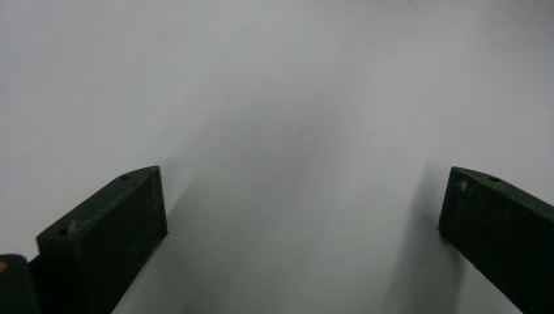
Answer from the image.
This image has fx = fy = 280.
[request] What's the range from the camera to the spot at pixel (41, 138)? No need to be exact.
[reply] About 4 in.
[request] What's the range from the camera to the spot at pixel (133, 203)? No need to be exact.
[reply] About 3 in.
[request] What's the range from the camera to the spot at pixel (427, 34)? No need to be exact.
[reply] About 5 in.
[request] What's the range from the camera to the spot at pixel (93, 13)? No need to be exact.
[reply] About 5 in.
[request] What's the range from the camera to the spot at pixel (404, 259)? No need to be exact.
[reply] About 4 in.
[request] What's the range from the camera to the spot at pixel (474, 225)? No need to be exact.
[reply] About 3 in.
